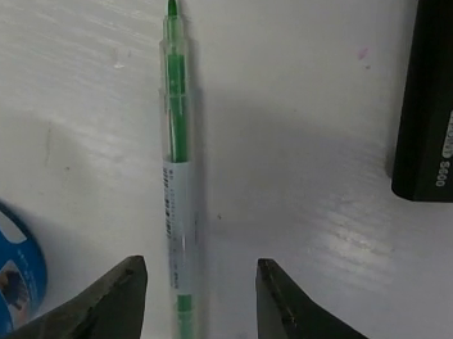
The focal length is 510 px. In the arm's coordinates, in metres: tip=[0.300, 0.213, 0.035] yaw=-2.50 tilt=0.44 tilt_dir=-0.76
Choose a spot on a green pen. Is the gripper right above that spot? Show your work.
Green pen: pixel (179, 171)
Spot straight below the gripper: (205, 235)
Error right in the picture ~ -0.008 m
Error up in the picture ~ 0.023 m
Picture right, in the arm's axes = (cos(yaw), sin(yaw)) = (cos(-2.50), sin(-2.50)) = (-0.801, -0.598)
Picture up, in the arm's axes = (-sin(yaw), cos(yaw)) = (0.598, -0.801)
Move = error right * picture right + error up * picture up = -0.008 * (-0.801, -0.598) + 0.023 * (0.598, -0.801) = (0.020, -0.014) m
Target = tip + move = (0.300, 0.213) + (0.020, -0.014) = (0.320, 0.199) m
Length of the move = sqrt(0.020**2 + (-0.014)**2) = 0.024 m
Lined up (within 0.02 m)? 0.024 >= 0.02, so no
